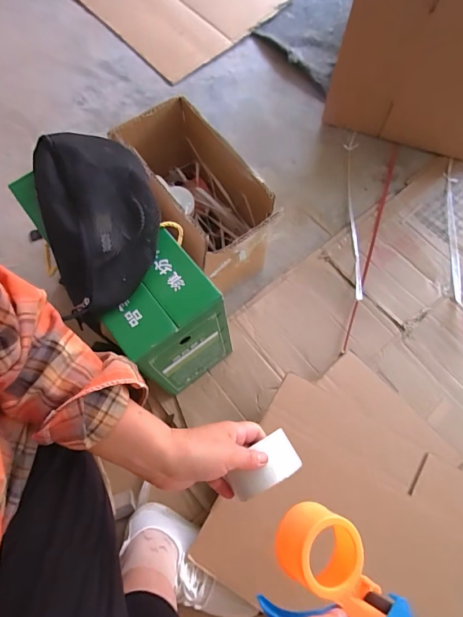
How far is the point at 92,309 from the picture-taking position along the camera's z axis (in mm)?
469

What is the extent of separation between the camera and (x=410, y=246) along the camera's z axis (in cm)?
82.7

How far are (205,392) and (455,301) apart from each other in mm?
544

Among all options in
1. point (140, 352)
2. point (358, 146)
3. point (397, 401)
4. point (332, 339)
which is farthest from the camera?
point (358, 146)

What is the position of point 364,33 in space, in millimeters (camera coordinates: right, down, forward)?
(299, -619, 867)

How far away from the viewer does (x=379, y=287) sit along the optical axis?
30.75 inches

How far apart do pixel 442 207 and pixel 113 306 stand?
0.782m

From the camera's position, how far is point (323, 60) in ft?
3.576

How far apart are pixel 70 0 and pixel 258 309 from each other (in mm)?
1109

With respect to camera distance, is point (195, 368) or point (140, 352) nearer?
point (140, 352)

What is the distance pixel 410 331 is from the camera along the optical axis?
2.452 ft

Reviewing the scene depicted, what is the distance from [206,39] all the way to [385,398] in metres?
1.023

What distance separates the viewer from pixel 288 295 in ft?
2.530

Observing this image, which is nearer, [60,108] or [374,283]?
[374,283]

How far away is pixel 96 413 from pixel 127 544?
0.337 metres

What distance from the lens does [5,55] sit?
1044 mm

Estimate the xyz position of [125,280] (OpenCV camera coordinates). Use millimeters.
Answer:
(-136, -35, 483)

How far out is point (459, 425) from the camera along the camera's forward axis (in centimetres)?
67.6

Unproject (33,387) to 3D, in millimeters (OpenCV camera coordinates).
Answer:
(-170, 68, 323)

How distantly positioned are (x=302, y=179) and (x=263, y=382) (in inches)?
19.63

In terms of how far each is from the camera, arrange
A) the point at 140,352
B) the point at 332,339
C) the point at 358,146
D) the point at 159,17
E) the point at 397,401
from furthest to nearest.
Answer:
the point at 159,17
the point at 358,146
the point at 332,339
the point at 397,401
the point at 140,352

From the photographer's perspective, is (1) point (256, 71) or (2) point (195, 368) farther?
(1) point (256, 71)

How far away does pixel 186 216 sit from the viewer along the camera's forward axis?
0.566m
